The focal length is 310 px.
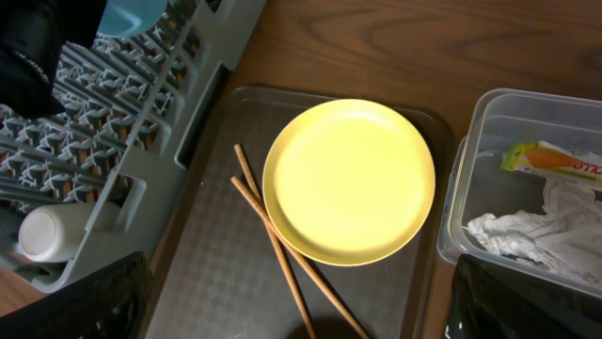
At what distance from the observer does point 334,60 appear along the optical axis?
401mm

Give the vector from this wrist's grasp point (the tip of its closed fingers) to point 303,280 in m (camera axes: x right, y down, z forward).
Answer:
(0.006, 0.086, 0.235)

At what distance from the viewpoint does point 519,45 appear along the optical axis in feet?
1.134

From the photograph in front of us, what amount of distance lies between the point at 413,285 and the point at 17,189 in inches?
21.02

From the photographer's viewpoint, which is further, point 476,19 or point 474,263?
point 476,19

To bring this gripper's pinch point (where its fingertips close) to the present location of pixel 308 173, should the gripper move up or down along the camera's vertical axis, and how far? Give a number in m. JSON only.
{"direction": "up", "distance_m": 0.028}

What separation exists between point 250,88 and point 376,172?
0.203m

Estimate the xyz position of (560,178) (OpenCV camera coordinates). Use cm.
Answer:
(24.5, 1.0, 28.2)

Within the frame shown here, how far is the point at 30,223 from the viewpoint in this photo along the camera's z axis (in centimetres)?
32.0

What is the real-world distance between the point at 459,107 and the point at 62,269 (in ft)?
1.569

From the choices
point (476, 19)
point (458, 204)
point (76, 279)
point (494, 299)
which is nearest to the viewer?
point (494, 299)

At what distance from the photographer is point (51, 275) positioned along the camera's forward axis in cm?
31.9

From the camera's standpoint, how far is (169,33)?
0.440m

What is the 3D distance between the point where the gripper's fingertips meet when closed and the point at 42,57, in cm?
23.9

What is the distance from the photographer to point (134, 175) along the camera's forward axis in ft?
1.096

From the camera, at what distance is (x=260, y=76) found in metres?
0.424

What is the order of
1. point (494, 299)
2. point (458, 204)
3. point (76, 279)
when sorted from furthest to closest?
point (76, 279), point (458, 204), point (494, 299)

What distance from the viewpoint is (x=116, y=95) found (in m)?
0.459

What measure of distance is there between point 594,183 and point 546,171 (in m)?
0.036

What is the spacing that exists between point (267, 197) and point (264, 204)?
19 millimetres

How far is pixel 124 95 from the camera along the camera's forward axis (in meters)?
0.447

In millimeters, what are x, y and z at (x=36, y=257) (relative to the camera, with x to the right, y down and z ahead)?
(-271, 92, 313)

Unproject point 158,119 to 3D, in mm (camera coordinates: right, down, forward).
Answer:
(-160, -56, 349)

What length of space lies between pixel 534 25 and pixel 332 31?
0.236m

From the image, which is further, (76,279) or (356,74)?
(356,74)

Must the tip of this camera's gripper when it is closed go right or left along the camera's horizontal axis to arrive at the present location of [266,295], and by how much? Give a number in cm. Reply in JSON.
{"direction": "left", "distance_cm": 3.5}

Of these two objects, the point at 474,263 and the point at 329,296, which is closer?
the point at 474,263
